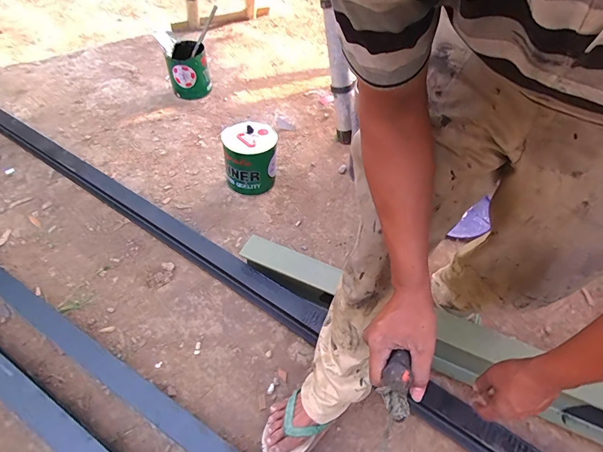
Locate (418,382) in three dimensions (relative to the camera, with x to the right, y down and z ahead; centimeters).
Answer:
(13.8, 18.5, 42.4)

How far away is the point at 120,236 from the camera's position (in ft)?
3.808

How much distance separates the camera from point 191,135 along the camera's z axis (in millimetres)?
1519

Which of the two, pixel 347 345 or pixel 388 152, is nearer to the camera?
pixel 388 152

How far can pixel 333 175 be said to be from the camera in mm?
1418

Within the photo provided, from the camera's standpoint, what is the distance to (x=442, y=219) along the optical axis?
1.664ft

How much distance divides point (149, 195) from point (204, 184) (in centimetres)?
19.6

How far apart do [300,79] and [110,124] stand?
966mm

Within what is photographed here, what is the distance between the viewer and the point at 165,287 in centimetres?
105.2

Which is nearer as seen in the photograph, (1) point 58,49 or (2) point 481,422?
(2) point 481,422

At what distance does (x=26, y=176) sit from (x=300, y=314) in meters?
1.177

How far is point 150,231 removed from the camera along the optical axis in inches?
44.99

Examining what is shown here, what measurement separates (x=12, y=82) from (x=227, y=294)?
160.5cm

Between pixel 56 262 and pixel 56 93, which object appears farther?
pixel 56 93

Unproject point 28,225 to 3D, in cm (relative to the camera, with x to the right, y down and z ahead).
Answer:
(-90.9, -0.4, 118.8)

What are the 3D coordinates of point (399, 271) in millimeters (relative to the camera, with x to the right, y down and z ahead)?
(127, 59, 464)

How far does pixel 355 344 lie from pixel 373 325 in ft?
0.763

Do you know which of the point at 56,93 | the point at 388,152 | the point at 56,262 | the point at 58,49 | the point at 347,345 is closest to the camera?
the point at 388,152

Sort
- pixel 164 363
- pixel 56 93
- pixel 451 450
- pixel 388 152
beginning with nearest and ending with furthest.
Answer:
pixel 388 152 → pixel 451 450 → pixel 164 363 → pixel 56 93

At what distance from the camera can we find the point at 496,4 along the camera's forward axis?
23.0cm

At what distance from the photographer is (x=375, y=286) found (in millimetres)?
557

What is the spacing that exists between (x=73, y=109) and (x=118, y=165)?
457 millimetres

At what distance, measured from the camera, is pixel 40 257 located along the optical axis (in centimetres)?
109.9
